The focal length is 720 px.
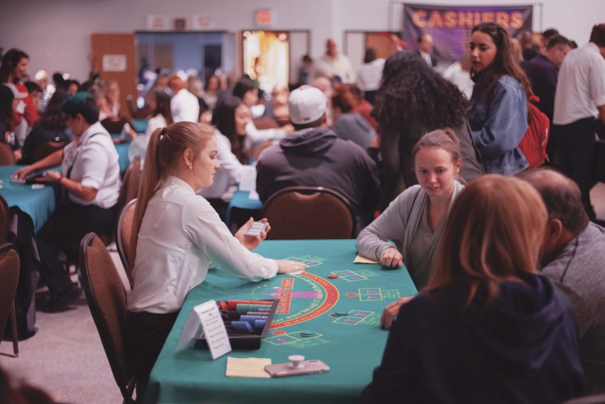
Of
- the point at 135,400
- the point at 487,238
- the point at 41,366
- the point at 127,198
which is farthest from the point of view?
the point at 127,198

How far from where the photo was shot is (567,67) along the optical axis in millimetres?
6066

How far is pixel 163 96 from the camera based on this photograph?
242 inches

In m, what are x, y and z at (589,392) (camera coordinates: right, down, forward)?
(0.75, 0.49, 1.87)

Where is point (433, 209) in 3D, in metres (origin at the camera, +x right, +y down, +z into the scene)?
(0.50, 0.03, 2.72)

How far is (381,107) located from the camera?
3983 mm

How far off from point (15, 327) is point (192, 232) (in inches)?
75.4

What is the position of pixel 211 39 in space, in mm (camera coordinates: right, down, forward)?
(-1681, -2997, 13296)

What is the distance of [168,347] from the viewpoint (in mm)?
1884

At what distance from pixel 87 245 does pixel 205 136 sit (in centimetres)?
58

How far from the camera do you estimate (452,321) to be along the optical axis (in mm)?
1421

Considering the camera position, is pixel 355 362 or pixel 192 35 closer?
pixel 355 362

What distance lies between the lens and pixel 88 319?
438 centimetres

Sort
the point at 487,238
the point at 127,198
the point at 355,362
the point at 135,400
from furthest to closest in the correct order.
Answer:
1. the point at 127,198
2. the point at 135,400
3. the point at 355,362
4. the point at 487,238

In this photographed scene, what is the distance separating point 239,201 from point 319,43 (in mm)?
9306

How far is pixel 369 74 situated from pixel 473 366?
935 cm

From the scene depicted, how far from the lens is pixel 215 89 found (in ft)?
37.9

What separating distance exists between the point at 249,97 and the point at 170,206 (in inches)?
169

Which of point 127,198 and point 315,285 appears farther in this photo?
point 127,198

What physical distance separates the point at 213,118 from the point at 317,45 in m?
7.64

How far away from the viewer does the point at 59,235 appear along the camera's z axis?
4.49 metres

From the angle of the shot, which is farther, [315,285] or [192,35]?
[192,35]

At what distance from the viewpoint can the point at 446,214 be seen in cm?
267
